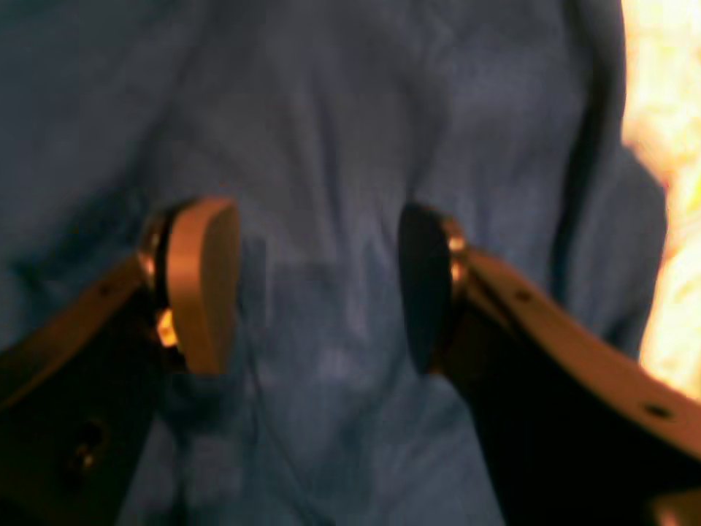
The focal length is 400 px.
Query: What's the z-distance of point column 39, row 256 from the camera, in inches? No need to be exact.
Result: 7in
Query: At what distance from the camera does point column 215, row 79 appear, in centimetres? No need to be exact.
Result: 19cm
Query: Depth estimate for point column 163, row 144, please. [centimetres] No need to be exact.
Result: 19cm
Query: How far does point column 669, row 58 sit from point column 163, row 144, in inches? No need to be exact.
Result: 10in
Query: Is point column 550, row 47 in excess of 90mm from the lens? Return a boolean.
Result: True
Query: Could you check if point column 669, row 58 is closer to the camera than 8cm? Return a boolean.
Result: False
